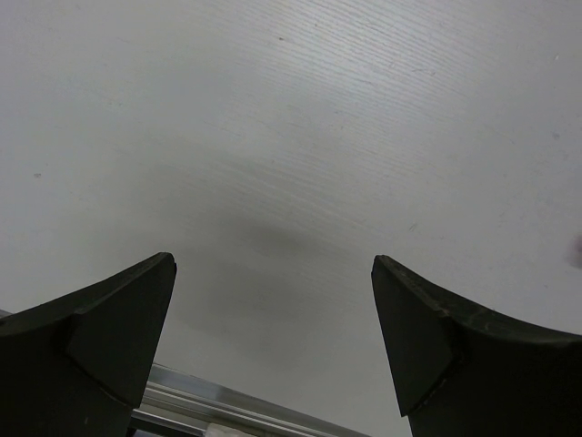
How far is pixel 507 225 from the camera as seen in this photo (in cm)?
27.7

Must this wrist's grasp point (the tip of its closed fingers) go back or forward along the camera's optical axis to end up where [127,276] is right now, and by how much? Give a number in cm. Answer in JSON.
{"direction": "back", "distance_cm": 3.5}

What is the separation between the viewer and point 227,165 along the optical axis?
27.3 centimetres

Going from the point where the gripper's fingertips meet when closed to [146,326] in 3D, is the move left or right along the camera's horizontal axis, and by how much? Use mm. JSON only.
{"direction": "left", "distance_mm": 42}

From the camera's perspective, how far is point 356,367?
0.32m

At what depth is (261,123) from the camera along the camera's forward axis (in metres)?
0.26

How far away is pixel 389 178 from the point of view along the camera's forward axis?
0.888 feet

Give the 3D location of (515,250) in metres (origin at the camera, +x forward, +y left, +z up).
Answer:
(0.283, -0.185, -0.023)

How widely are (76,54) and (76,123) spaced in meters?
0.05

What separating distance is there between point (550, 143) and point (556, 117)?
18 millimetres

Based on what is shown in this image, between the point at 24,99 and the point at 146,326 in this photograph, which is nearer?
the point at 146,326

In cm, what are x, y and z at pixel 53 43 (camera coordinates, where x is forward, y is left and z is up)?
(25.3, 16.6, 12.8)

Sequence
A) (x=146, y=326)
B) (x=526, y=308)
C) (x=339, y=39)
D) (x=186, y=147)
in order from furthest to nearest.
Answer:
(x=526, y=308), (x=186, y=147), (x=339, y=39), (x=146, y=326)

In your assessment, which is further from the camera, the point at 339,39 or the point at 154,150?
the point at 154,150

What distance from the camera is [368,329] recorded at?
0.31 meters

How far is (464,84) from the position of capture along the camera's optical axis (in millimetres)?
250

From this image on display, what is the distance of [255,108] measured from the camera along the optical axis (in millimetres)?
260

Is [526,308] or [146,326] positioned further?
[526,308]

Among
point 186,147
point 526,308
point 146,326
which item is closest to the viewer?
point 146,326

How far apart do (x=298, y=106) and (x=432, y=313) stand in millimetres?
202

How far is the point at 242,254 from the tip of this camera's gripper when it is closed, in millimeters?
146

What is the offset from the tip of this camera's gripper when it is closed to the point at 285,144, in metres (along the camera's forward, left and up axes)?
(0.117, -0.007, 0.075)

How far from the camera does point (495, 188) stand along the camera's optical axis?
0.885ft

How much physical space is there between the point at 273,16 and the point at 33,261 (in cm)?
27.7

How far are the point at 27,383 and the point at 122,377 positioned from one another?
0.135 feet

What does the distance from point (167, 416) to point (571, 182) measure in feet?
1.31

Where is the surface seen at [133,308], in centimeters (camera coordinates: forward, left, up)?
(11.1, 4.7, -2.7)
